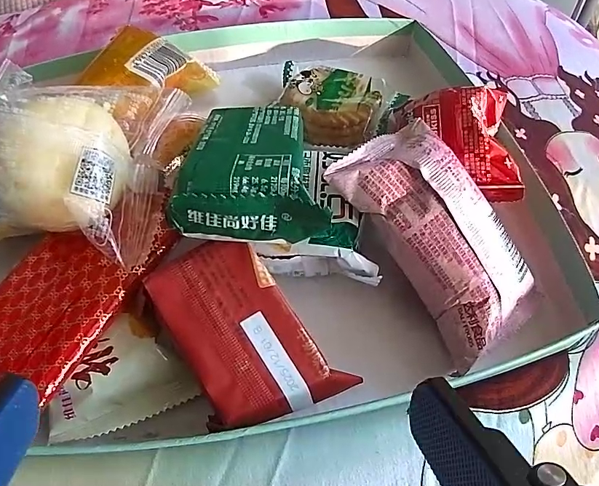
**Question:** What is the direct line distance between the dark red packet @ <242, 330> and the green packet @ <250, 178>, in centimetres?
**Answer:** 5.1

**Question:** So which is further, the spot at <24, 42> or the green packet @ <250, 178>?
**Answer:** spot at <24, 42>

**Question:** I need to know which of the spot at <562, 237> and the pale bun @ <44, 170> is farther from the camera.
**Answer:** spot at <562, 237>

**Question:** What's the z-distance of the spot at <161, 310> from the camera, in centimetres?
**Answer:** 14.4

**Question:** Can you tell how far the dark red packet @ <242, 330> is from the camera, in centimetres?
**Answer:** 14.6

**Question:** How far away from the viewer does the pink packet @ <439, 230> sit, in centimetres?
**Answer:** 16.6

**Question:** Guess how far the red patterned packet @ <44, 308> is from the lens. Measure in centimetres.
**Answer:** 15.0

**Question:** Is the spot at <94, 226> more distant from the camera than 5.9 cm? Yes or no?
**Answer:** yes

